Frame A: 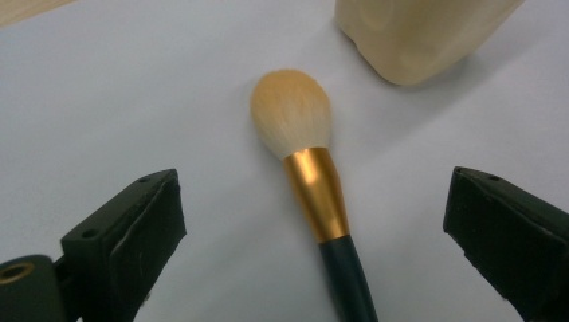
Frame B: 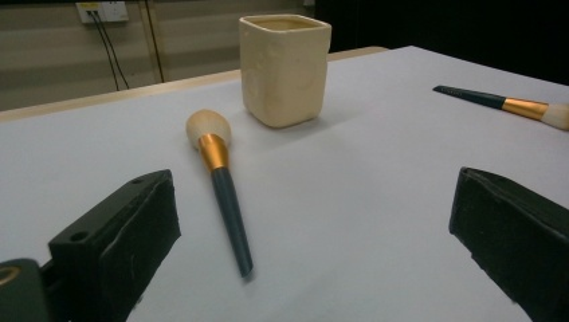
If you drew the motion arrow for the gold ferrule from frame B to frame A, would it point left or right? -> right
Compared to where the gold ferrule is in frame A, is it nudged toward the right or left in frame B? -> left
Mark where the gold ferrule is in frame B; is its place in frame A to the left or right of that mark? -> right
